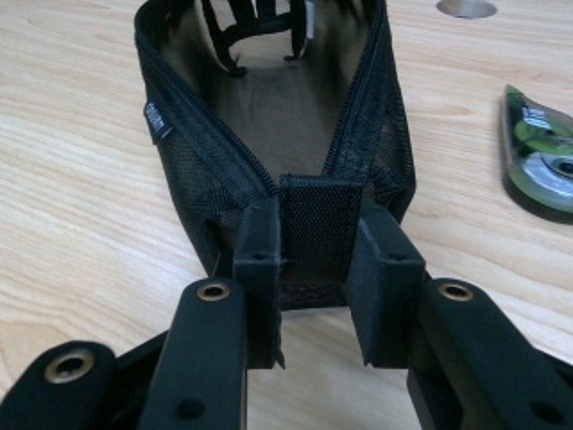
| the pouch located at 289,115 → the green tape roller located at 563,162 length | 14.4 cm. |
| the green tape roller located at 563,162/the pouch located at 289,115 farther from lens | The pouch. |
| Euclidean distance the spot at 495,60 to the spot at 205,332 | 30.4 cm. |
